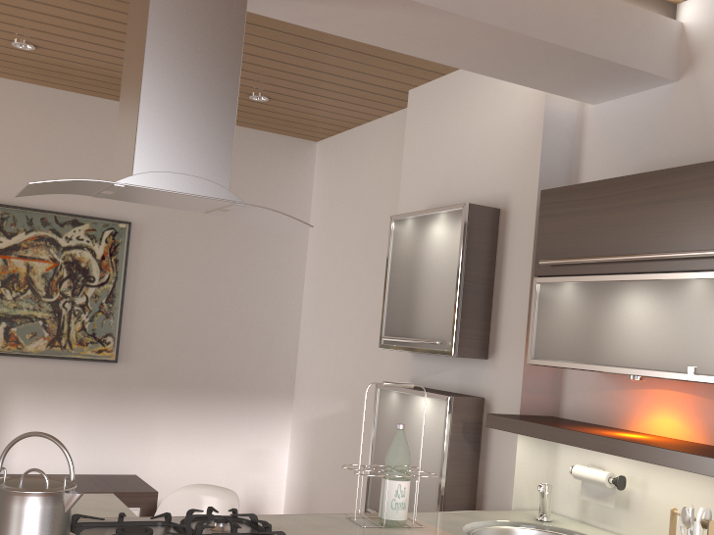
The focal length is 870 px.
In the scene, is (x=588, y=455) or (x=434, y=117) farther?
(x=434, y=117)

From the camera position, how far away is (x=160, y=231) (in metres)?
5.06

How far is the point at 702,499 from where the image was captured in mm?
2593

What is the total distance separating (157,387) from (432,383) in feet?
6.45

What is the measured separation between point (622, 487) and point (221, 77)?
5.88ft

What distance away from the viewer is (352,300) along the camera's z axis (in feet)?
15.9

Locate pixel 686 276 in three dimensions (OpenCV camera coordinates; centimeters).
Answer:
(90, 3, 236)

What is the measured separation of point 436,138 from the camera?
155 inches

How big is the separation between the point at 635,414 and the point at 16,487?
1.93 m

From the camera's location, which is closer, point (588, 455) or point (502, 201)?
point (588, 455)

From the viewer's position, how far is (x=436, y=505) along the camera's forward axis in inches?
130

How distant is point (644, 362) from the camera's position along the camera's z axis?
8.09 feet

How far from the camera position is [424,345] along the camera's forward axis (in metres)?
3.53

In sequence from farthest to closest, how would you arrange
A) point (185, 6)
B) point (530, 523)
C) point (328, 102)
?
1. point (328, 102)
2. point (530, 523)
3. point (185, 6)

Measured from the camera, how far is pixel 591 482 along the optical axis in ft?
9.50

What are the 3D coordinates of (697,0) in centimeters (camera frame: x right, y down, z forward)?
(112, -87, 287)

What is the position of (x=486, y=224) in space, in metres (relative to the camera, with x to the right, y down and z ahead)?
(0.51, -0.17, 3.42)

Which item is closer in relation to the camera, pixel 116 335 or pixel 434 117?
pixel 434 117

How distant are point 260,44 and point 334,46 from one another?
0.33m

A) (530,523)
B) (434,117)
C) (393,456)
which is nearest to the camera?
(393,456)

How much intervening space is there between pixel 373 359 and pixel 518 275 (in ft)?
4.70

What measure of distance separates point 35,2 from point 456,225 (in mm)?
1887

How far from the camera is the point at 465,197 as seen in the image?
12.1 ft
